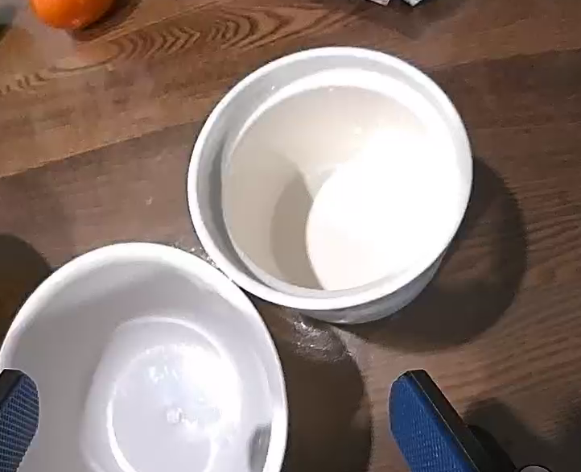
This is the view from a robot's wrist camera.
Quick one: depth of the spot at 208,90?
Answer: 0.238 meters
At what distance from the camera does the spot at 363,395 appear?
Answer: 0.172 meters
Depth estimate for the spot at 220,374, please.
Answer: 0.183 meters
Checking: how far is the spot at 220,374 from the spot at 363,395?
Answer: 0.055 meters
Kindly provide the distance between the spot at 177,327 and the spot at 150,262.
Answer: 0.041 meters
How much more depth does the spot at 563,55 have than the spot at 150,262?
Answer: 0.036 meters
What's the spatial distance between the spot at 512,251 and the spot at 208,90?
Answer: 0.160 meters
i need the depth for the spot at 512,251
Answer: 0.175 meters
